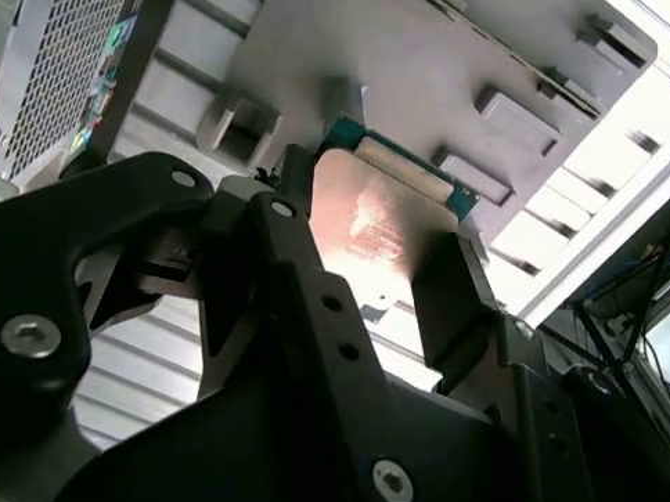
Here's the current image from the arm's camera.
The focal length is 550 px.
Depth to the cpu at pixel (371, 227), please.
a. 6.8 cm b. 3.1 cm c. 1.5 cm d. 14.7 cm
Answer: d
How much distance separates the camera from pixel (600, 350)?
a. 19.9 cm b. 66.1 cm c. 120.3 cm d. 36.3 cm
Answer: c
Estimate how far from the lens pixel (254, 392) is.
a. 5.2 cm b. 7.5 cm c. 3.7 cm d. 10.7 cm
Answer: b
